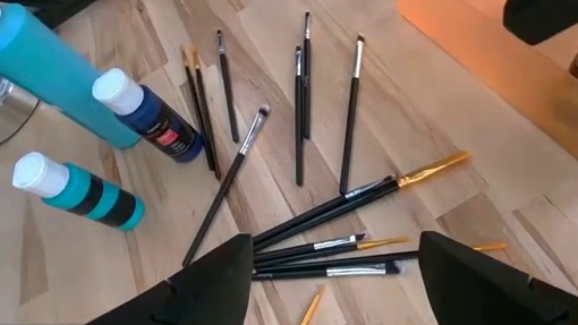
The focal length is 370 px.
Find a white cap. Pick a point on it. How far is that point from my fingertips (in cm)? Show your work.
Where the fingertips would meet: at (343, 245), depth ≈ 10.9 cm
White cap: at (40, 172), depth ≈ 24.3 cm
Forward = object depth − fingertip depth = 24.3 − 10.9 = 13.4 cm
Right of the fingertips ≈ -18.9 cm
Down from the fingertips ≈ -2.5 cm
Distance = √(forward² + right² + down²) = √(13.4² + (-18.9)² + (-2.5)²) = 23.3 cm
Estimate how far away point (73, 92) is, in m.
0.29
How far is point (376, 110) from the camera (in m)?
0.30
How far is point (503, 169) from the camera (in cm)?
25.6
